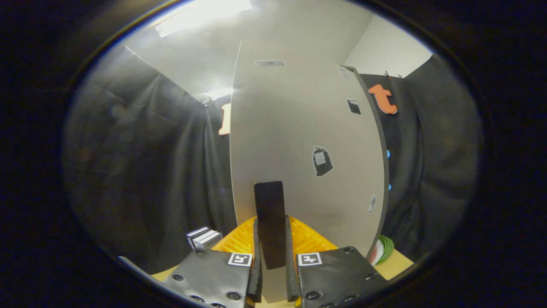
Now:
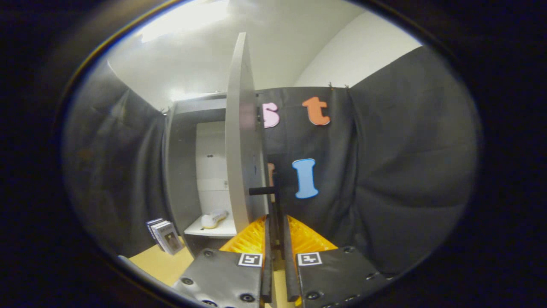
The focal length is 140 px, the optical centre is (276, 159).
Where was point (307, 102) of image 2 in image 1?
[372, 89]
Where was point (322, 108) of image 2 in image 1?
[388, 97]
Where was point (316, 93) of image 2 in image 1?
[376, 80]
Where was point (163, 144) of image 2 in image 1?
[208, 137]
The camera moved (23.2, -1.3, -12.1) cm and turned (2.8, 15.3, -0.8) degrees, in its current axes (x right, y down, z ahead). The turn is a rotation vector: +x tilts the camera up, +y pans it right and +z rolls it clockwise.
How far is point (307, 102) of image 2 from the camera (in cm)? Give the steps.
In image 1: (372, 89)
Lens distortion: too large to triangulate
Depth by eye ~ 96.2 cm
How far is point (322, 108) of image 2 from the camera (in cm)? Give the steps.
In image 1: (388, 97)
Lens distortion: too large to triangulate
Depth by eye ~ 95.7 cm
